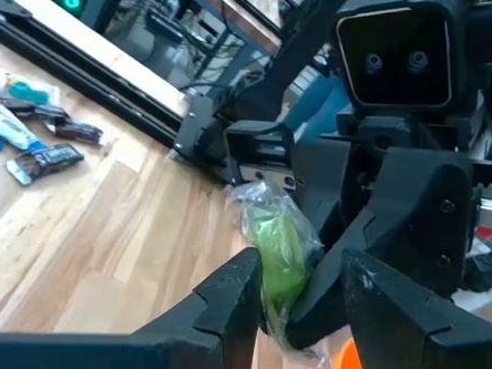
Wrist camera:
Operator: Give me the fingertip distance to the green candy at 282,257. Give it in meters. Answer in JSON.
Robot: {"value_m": 0.008}
